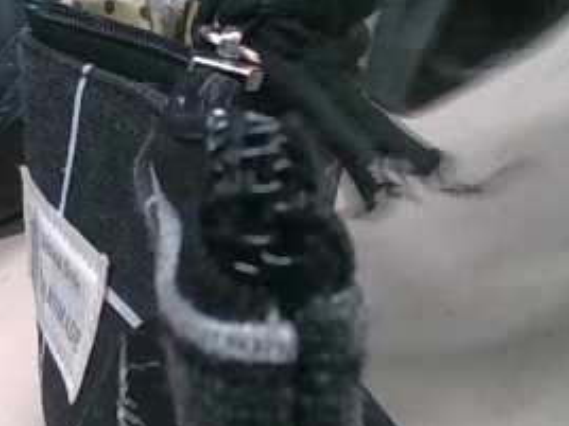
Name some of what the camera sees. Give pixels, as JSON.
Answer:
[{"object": "grid pouch", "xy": [90, 414]}]

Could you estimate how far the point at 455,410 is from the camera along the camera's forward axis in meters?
0.192

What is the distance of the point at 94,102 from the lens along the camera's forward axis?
11.6cm

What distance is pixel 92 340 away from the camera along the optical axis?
126 mm

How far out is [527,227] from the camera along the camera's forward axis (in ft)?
0.760

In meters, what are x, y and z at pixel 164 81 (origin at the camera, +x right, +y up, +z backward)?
(-0.015, 0.017, -0.108)

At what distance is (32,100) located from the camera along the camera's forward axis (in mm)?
143

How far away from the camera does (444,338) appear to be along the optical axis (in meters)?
0.213

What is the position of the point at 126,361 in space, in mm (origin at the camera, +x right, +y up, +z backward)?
(-14, -14, -76)

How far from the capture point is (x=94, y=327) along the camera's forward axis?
0.126 metres

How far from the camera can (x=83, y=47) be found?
12.4cm
